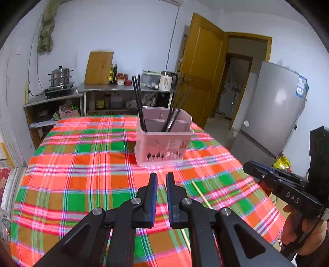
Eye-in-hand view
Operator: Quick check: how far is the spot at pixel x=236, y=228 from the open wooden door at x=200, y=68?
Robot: Best guess: 1.931 meters.
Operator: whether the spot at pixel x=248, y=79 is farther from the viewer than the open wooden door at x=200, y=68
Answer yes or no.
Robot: Yes.
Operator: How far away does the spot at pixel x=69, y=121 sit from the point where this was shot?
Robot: It's about 0.483 meters away.
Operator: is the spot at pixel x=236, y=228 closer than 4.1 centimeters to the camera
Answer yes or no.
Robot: No.
